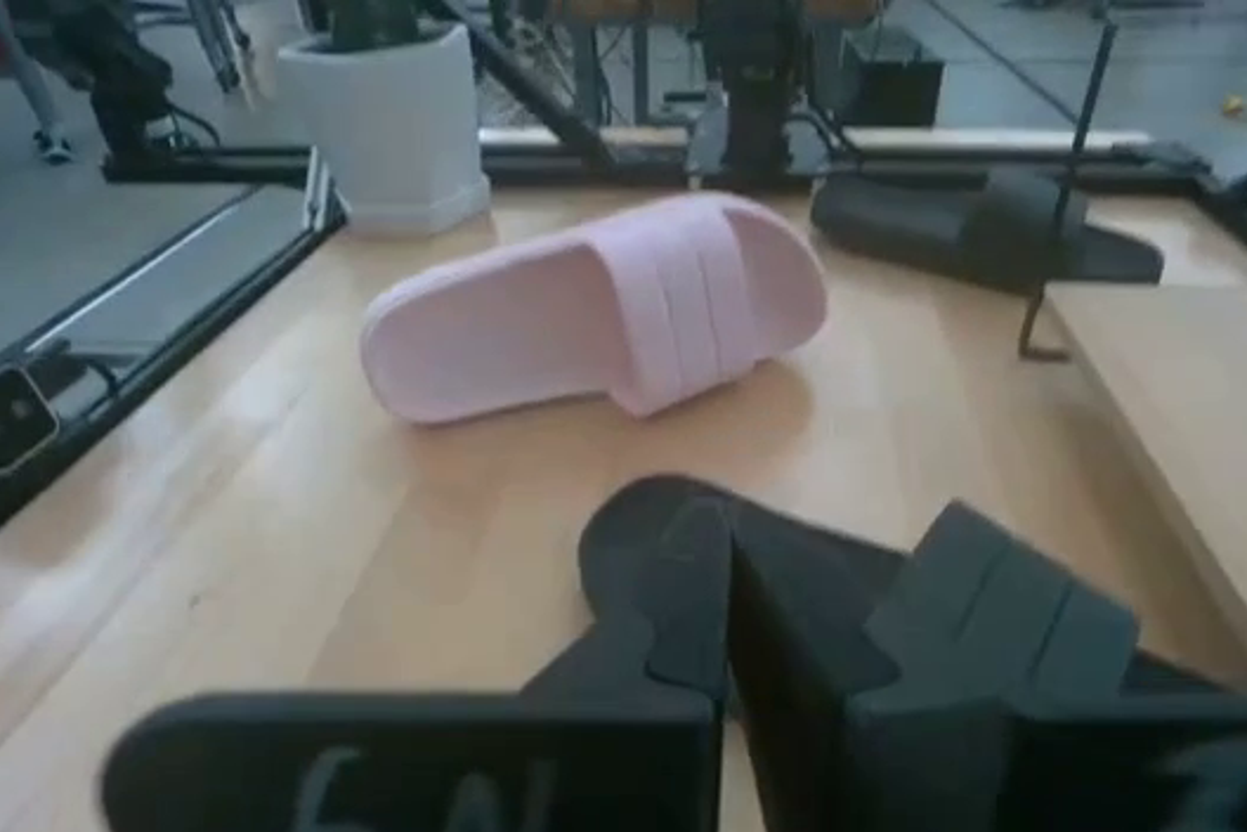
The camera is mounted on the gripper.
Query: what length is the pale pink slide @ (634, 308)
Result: 23.9 cm
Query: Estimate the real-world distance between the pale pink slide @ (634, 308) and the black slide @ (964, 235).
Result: 27.4 cm
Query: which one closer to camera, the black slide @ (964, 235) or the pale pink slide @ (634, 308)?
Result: the pale pink slide
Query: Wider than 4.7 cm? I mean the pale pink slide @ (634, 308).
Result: yes
